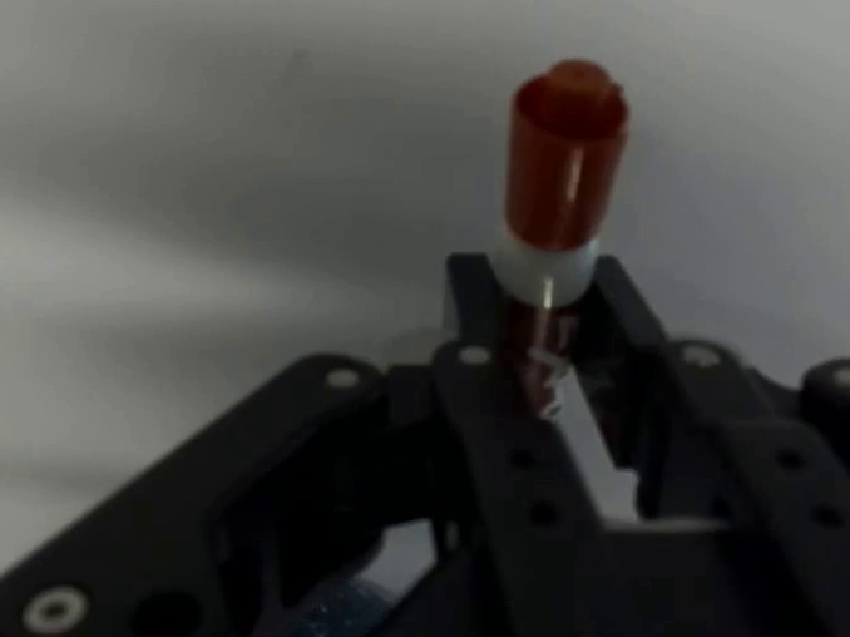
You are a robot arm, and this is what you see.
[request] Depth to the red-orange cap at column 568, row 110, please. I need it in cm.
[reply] 13.5
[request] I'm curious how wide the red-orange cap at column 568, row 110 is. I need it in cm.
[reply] 1.6
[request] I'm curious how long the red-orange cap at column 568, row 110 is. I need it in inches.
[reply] 1.2
